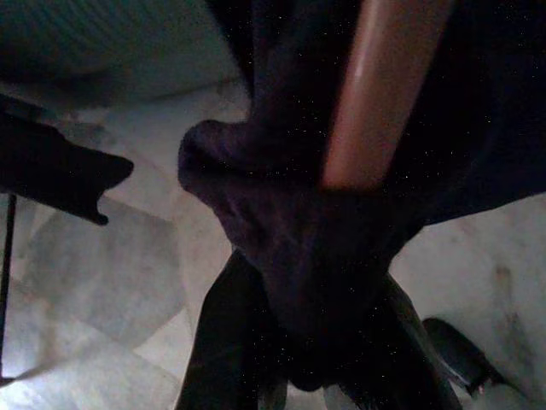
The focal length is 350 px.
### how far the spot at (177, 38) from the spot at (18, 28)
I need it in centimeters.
It's about 19.2 cm.

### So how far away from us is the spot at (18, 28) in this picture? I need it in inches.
Depth: 16.8 in.

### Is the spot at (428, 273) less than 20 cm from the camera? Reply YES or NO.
NO

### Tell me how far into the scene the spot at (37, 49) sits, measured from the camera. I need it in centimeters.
Roughly 45.4 cm.

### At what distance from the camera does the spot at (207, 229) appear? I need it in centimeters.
The spot at (207, 229) sits about 71.5 cm away.

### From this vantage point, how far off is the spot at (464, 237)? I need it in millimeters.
I'd say 575 mm.

